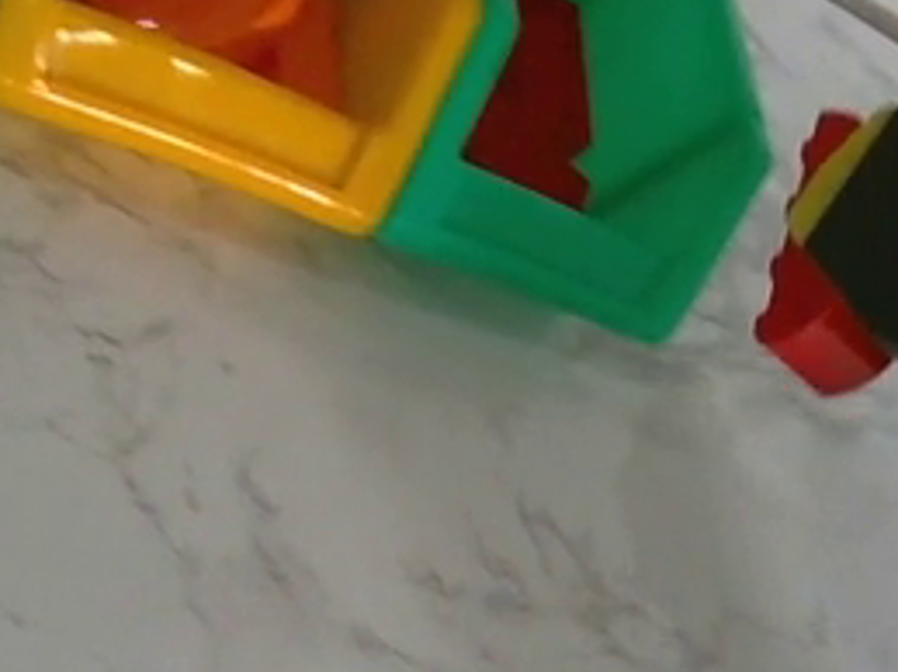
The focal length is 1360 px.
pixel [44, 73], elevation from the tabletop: 0.037 metres
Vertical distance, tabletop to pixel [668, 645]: 0.000 metres
